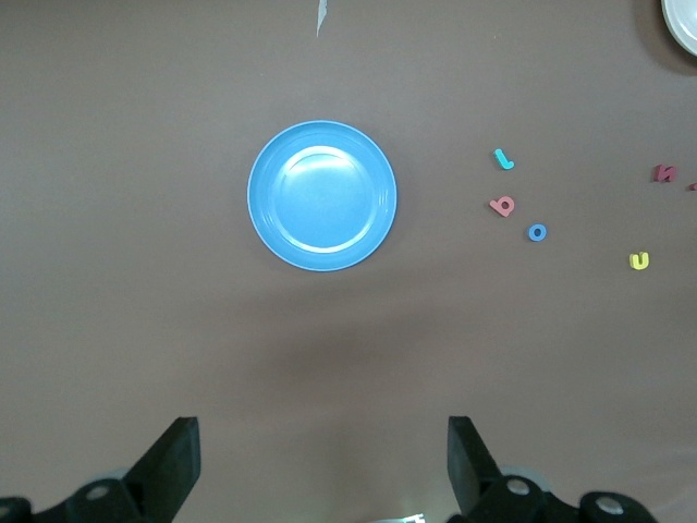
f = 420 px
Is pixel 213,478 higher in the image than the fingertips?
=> no
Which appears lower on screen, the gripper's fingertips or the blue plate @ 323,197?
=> the gripper's fingertips
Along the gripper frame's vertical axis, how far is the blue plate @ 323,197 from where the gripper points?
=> up by 11.9 cm
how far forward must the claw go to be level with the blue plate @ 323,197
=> 42.6 cm
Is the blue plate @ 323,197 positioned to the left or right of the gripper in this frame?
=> left
